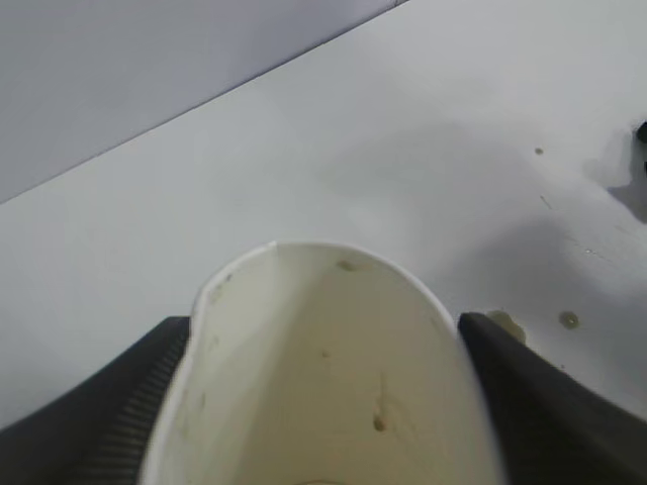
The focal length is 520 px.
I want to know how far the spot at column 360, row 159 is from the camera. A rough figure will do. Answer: The depth of the spot at column 360, row 159 is 0.36 m.
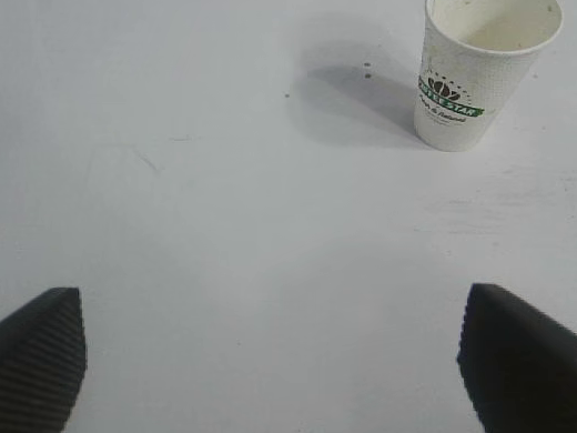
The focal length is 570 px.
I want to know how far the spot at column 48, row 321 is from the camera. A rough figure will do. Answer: The depth of the spot at column 48, row 321 is 0.10 m.
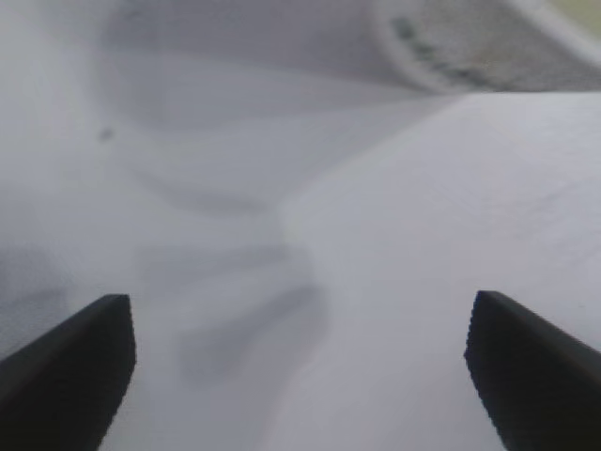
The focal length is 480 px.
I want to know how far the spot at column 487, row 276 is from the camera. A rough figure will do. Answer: The depth of the spot at column 487, row 276 is 0.22 m.
